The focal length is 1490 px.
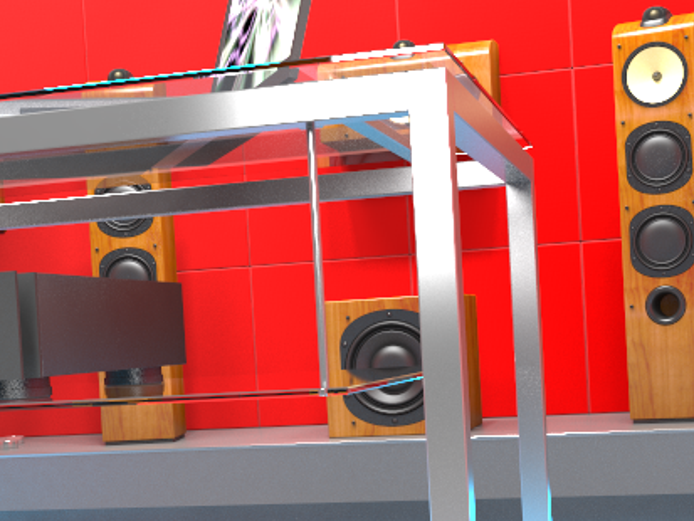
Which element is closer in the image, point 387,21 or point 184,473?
point 184,473

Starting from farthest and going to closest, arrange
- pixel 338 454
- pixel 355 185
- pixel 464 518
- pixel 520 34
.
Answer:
pixel 520 34 > pixel 338 454 > pixel 355 185 > pixel 464 518

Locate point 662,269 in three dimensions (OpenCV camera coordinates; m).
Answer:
(0.79, 0.03, 3.83)

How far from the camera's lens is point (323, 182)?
4.91 ft

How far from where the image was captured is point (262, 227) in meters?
4.62

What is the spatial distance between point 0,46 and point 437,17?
1415 millimetres

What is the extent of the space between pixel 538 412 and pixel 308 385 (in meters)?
0.46

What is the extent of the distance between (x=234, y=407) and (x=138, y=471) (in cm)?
80

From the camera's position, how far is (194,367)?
4.65m

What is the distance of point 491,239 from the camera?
176 inches

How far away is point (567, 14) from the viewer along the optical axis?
4444mm

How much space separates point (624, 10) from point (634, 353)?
3.58 ft

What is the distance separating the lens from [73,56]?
477 cm

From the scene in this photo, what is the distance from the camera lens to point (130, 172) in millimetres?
1454

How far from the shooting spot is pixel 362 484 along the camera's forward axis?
12.2 ft

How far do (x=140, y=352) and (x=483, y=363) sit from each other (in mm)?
3244

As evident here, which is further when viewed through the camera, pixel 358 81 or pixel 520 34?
pixel 520 34

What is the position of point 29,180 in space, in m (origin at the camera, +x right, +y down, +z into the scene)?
(-0.31, -0.08, 1.47)

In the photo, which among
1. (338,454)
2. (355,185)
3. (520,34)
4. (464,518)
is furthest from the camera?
(520,34)

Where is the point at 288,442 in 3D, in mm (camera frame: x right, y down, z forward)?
(-152, 471, 3833)

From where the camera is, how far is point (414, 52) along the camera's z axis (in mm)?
948

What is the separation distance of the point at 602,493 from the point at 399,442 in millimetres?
504

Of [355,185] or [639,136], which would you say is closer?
[355,185]
